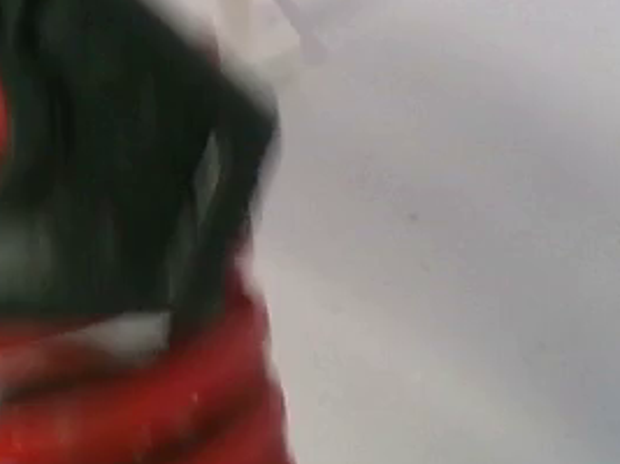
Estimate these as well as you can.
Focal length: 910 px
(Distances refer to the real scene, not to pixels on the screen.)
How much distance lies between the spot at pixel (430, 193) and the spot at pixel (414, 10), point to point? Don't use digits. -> Ten centimetres.
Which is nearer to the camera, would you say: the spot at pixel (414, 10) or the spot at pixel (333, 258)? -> The spot at pixel (333, 258).
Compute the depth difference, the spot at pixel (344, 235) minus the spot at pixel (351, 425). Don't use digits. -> Five centimetres.
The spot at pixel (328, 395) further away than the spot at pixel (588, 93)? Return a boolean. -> False
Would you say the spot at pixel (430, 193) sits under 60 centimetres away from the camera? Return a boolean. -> True
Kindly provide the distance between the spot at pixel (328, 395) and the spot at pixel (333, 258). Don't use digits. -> Five centimetres.
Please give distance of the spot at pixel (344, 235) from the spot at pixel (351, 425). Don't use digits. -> Eight centimetres.
